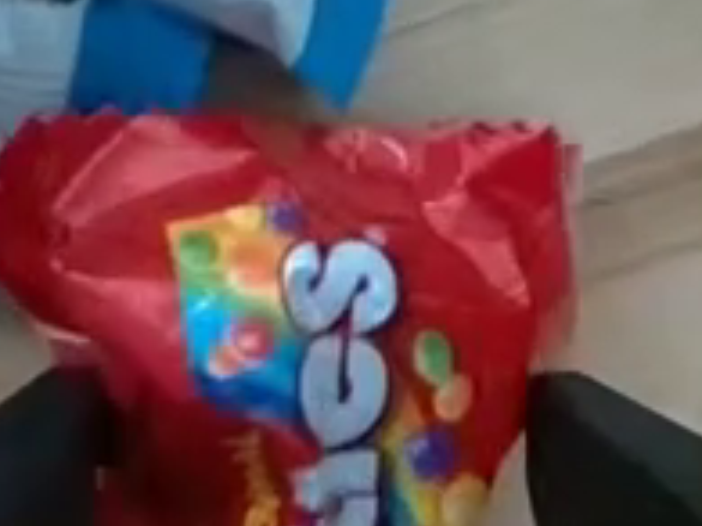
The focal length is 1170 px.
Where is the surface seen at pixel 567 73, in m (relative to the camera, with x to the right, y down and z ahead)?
(0.022, -0.020, 0.123)

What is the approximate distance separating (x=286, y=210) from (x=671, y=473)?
0.121 feet

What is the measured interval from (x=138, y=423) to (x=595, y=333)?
0.054m

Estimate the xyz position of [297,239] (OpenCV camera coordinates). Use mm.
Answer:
(-5, -2, 99)

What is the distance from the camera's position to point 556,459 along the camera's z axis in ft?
0.327

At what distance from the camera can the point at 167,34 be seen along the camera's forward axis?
102 millimetres

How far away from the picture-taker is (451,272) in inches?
4.09

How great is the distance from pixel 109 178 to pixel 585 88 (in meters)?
0.053

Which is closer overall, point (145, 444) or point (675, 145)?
point (145, 444)

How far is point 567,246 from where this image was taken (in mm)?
114

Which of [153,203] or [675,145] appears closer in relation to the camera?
[153,203]

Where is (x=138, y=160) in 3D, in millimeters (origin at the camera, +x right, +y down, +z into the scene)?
(-18, -9, 98)

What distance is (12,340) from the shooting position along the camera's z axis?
116mm

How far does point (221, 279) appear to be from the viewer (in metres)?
0.097

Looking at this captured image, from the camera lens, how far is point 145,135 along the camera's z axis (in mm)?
99

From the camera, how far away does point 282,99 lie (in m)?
0.113

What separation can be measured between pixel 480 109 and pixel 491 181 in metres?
0.017

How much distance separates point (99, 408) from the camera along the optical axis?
0.101 meters

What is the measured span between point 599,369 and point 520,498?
0.054 feet

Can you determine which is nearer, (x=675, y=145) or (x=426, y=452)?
(x=426, y=452)

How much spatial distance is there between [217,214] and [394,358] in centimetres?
1.9
